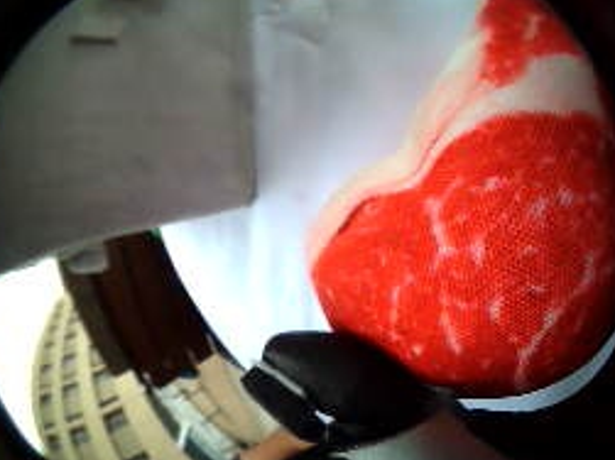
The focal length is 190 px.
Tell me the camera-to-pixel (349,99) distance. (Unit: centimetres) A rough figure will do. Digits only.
8
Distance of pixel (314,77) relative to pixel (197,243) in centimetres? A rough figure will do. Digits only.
16
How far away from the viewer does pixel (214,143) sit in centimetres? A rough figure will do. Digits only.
9
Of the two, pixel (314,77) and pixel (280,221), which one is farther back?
pixel (280,221)
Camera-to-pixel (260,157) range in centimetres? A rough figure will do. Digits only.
11
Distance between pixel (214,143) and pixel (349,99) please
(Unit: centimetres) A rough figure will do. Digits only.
7
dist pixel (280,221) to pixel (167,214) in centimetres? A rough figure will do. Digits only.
6
